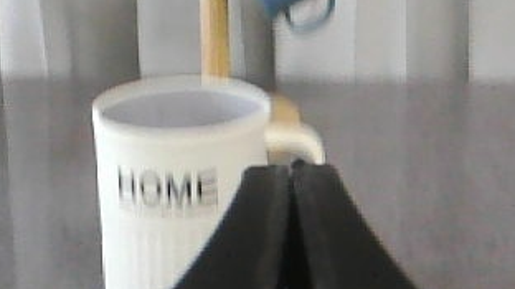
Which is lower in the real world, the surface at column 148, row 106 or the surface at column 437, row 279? The surface at column 437, row 279.
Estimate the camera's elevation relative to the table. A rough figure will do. About 224 millimetres.
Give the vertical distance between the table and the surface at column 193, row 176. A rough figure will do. About 82 millimetres.
